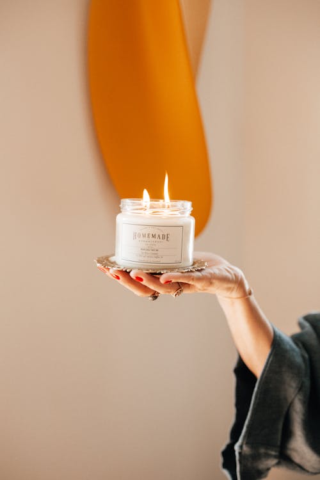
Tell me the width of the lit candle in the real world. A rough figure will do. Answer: 4 in
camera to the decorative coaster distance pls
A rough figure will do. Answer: 34 in
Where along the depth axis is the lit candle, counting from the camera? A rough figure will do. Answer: 34 in
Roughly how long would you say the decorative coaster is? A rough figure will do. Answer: 5 in
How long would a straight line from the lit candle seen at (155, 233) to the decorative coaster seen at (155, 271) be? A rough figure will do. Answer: 2 in
